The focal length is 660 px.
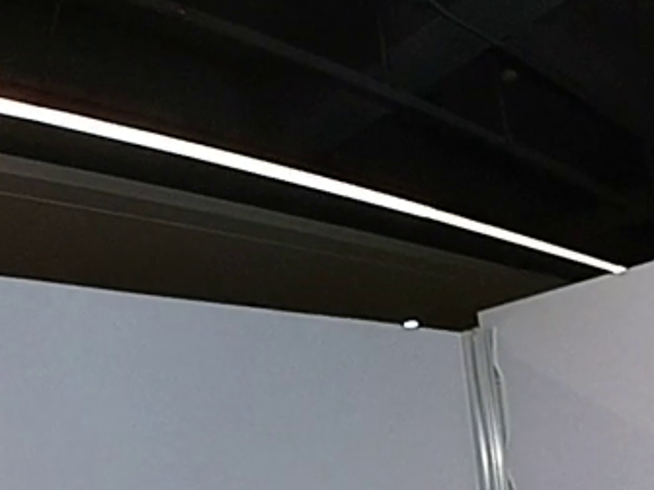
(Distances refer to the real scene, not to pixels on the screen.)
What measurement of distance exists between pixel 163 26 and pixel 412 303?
2.23 metres

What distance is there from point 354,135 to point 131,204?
1.11 meters

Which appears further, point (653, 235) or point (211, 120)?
point (653, 235)

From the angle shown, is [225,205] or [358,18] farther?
[225,205]

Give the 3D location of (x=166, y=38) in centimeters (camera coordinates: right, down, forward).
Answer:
(-72.9, -93.1, 281.9)

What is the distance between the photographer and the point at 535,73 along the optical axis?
10.029 feet

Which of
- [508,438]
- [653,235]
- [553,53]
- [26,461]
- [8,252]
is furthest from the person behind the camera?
[653,235]

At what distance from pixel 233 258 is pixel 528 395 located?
2.52 meters

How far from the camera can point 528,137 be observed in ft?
10.97

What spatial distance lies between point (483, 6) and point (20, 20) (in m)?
1.84

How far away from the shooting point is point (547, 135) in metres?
3.42

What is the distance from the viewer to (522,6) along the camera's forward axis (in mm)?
2267

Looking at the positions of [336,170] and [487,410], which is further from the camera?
[336,170]

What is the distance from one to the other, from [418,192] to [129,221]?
1.51 metres

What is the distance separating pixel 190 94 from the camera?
2890mm

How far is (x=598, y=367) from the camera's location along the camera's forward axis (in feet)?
2.60

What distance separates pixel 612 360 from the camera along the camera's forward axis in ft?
2.55

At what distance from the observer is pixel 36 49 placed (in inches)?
96.48

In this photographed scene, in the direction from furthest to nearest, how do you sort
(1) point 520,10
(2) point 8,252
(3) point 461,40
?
(2) point 8,252 → (3) point 461,40 → (1) point 520,10

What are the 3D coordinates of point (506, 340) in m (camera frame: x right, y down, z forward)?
(0.260, 0.138, 0.920)

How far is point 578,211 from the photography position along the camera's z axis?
4.00m

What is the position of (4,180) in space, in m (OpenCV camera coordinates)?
(-1.329, -0.280, 2.496)

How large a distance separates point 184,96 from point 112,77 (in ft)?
1.16
